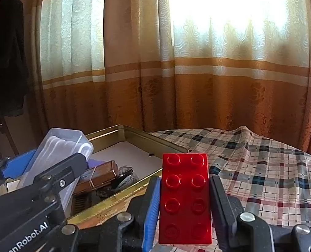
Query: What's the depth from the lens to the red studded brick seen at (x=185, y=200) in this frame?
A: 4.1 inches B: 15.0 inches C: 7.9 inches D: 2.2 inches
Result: A
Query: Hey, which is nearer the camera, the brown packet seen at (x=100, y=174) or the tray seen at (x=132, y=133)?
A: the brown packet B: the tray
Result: A
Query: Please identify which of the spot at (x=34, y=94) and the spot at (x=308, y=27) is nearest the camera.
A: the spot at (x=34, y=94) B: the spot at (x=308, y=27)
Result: B
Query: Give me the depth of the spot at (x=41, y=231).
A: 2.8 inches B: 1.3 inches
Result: A
